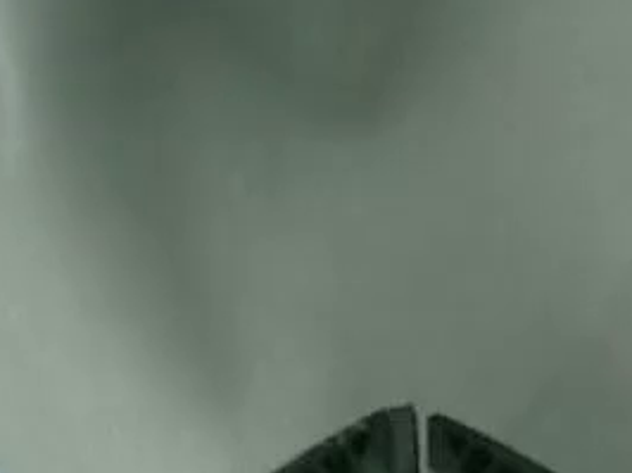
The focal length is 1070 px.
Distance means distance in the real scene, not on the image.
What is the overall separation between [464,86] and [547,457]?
0.071 meters

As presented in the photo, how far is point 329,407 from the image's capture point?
0.651 ft

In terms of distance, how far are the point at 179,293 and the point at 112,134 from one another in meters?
0.030

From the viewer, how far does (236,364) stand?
19.9 cm

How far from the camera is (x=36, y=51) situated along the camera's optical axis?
185mm

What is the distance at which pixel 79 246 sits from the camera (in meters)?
0.196

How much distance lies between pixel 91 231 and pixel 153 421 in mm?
38

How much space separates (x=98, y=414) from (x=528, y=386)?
0.261 ft

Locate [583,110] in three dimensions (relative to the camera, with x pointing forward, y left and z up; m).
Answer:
(0.173, -0.044, 0.021)

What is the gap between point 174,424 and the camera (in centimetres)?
20.5

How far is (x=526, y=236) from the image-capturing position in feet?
0.596

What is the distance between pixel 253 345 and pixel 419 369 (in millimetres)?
30

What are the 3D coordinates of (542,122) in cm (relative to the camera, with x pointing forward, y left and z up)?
(17.5, -3.7, 1.9)

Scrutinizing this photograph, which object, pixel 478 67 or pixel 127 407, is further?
pixel 127 407

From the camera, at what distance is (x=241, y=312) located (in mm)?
195

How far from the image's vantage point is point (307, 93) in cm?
18.0

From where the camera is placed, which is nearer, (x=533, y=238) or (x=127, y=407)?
(x=533, y=238)

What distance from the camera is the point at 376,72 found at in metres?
0.177

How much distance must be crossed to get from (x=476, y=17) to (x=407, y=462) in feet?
0.258

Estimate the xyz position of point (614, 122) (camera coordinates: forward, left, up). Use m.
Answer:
(0.173, -0.049, 0.019)
